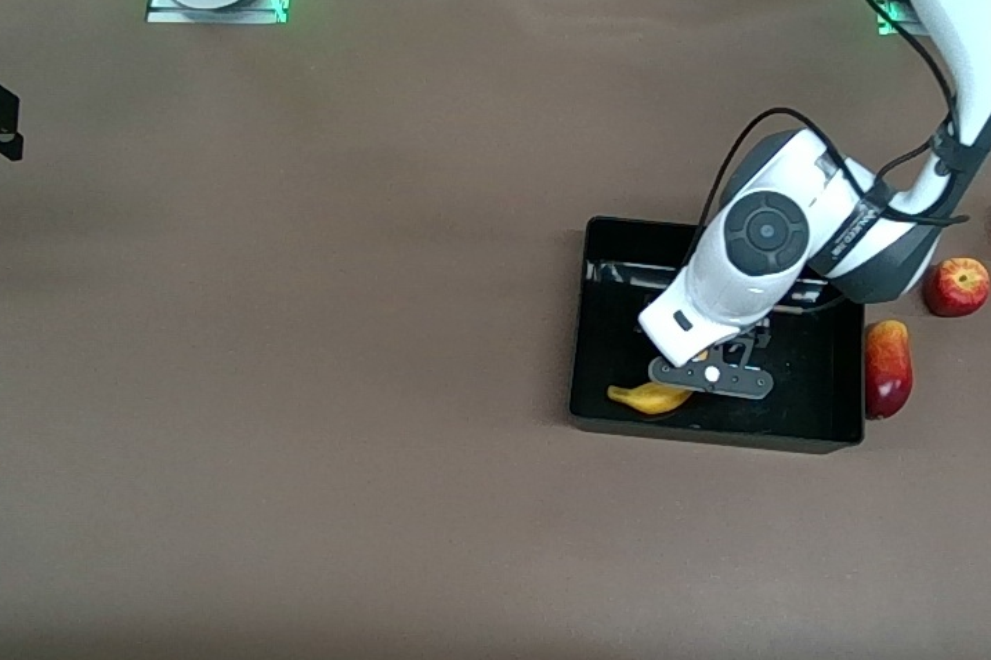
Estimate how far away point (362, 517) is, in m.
1.04
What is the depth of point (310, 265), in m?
1.14
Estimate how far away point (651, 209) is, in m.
1.17
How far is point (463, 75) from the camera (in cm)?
123.3
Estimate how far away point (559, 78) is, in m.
1.23
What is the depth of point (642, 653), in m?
0.99
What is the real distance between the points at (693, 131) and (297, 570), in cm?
73.8
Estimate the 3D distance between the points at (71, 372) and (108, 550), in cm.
22.6
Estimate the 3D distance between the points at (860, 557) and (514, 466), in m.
0.41
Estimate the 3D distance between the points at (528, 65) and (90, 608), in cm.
85.2
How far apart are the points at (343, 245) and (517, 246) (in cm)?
22.2
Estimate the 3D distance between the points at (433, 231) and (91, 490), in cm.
50.6
